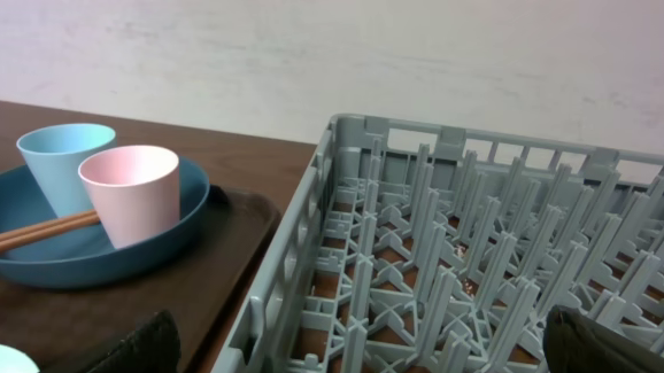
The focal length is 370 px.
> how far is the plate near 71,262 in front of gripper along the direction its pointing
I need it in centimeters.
Roughly 15.3 centimeters
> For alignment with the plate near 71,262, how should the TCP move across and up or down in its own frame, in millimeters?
Left by 205 millimeters and down by 78 millimeters
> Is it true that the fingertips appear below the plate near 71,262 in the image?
Yes
